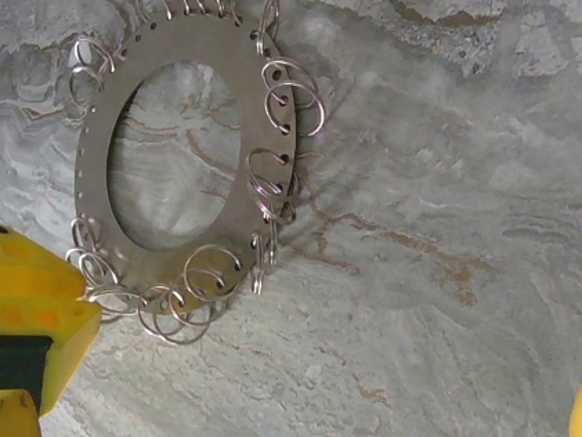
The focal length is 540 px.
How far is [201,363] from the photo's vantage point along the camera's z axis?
0.723 ft

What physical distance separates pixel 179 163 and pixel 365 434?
0.445ft

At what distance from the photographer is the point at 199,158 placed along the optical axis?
0.232 m

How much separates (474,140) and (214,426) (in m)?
0.144

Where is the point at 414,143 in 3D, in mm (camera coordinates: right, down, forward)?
(40, -25, 175)

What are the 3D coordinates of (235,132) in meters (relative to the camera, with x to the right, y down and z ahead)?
(-0.023, -0.035, 0.221)

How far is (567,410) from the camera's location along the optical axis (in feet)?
0.463

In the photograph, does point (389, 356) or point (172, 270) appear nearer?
point (389, 356)

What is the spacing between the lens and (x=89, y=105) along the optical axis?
281mm

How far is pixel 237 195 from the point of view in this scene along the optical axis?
21.5cm

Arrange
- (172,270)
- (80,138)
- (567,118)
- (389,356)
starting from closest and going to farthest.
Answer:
1. (567,118)
2. (389,356)
3. (172,270)
4. (80,138)

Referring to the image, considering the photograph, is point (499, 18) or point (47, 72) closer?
point (499, 18)

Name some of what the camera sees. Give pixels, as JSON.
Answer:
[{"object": "keyring", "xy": [199, 39]}]

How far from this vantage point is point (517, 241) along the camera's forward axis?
0.502ft

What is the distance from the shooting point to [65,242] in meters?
0.285

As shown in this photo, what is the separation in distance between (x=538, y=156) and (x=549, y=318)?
4.5 cm

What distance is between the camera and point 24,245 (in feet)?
0.692

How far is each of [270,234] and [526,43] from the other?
0.107m
